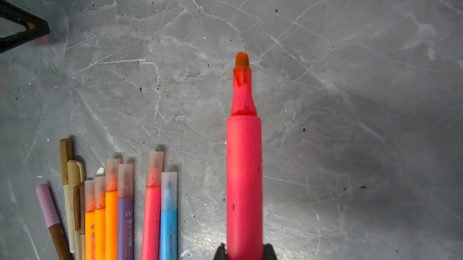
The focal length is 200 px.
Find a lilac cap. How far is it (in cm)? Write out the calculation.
Position in the image: (42, 190)
Opposite edges: (41, 184), (53, 224)
Size in the image = √((53 − 41)² + (224 − 184)²) = 42 px
Actual size ≈ 5.6 cm
Distance from the camera = focal length × actual size / size in the image = 200 × 5.6 / 42 = 26.7 cm
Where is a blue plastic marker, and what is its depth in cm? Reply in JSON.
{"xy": [168, 176], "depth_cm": 21.0}
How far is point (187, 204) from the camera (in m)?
0.21
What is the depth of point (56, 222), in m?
0.27
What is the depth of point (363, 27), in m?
0.17
